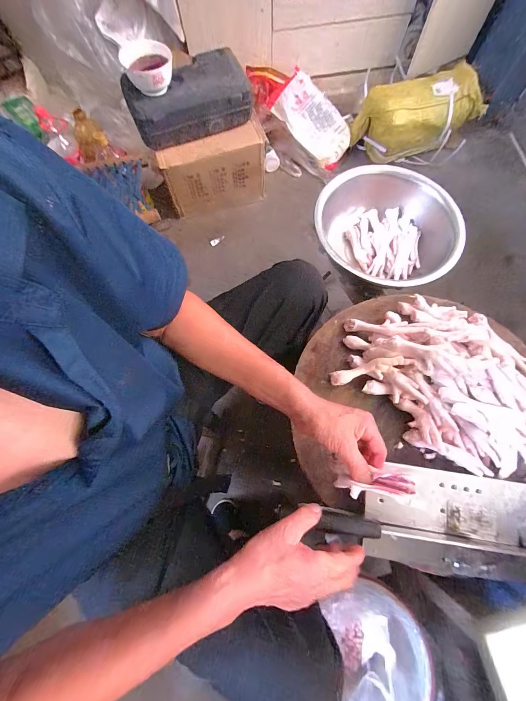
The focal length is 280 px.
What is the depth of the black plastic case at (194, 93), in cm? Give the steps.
Edges: (130, 114), (249, 83)
Real size ≈ 35.2 cm
Size in pixels = √((249 - 130)² + (114 - 83)²) = 123 px
Depth = focal length × real size / size in pixels = 280 × 35.2 / 123 = 80.1 cm
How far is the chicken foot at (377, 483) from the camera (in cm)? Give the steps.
Edges: (334, 485), (412, 481)
Real size ≈ 9.3 cm
Size in pixels = √((412 - 334)² + (485 - 481)²) = 78 px
Depth = focal length × real size / size in pixels = 280 × 9.3 / 78 = 33.4 cm
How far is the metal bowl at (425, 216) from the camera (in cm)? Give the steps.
Edges: (314, 225), (465, 225)
Real size ≈ 34.9 cm
Size in pixels = 465 - 314 = 151 px
Depth = focal length × real size / size in pixels = 280 × 34.9 / 151 = 64.7 cm
